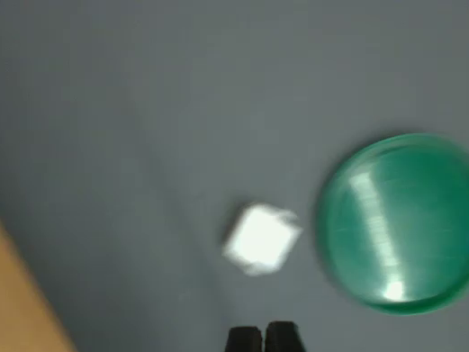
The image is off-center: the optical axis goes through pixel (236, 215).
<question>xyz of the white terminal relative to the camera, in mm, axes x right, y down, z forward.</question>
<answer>11, 10, 240</answer>
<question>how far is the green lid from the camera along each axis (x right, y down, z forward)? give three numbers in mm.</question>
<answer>80, 3, 256</answer>
